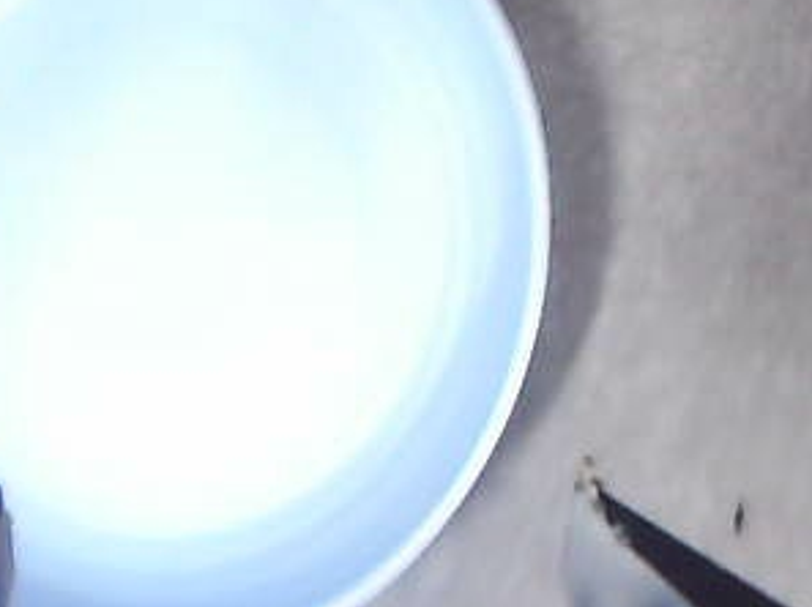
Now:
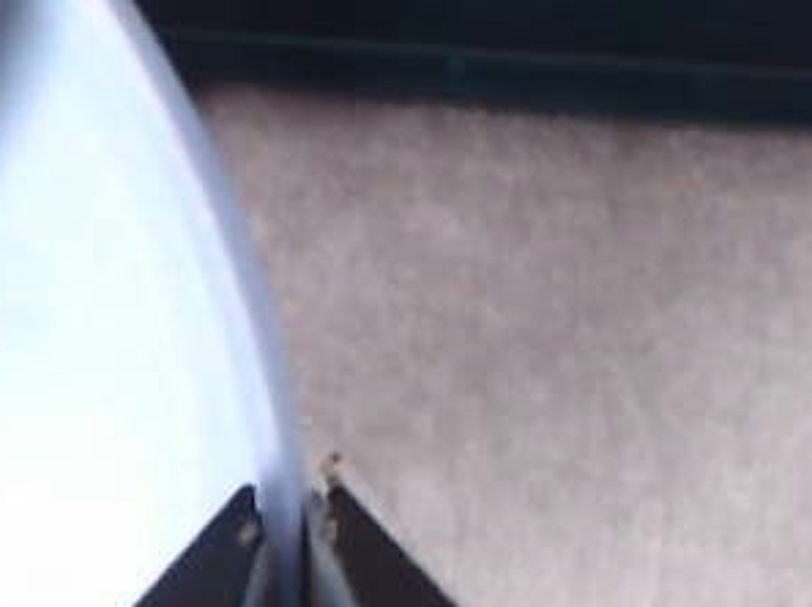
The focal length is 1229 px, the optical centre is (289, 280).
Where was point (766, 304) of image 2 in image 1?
[575, 38]
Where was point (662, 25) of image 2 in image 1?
out of view
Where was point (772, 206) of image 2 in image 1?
out of view
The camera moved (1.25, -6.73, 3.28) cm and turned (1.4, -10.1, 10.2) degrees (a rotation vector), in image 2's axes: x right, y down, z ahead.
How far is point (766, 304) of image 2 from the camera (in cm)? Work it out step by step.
Match in image 1: (575, 38)
Lens distortion: small
Corrected for the turn = (575, 38) rotated by (-1.4, 10.1, -10.2) degrees = (764, -13)
Disparity in y = -13 - 304 = -317 px
Pixels from centre = -13 - 280 = -293 px
Depth = (focal length * move down - pixels from centre * move ahead) / disparity = (1229 * (-6.73) - (-293) * 3.28) / (-317) = (-8271.17 - (-961.04)) / (-317) = -7310.13 / (-317) = 23.1 cm
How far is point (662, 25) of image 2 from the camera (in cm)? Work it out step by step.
Match in image 1: out of view, so can't triangulate
Estimated depth ≈ 23.6 cm
